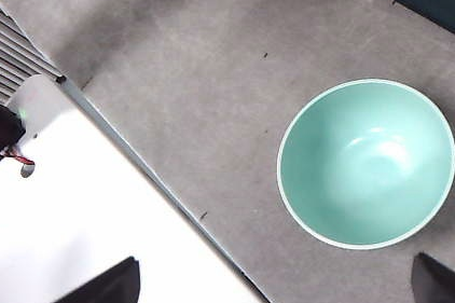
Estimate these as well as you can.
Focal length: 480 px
| the teal bowl at (367,161) z distance from camera | 37.5 centimetres |
| the teal bowl at (367,161) side relative to gripper (left/right) | Right |
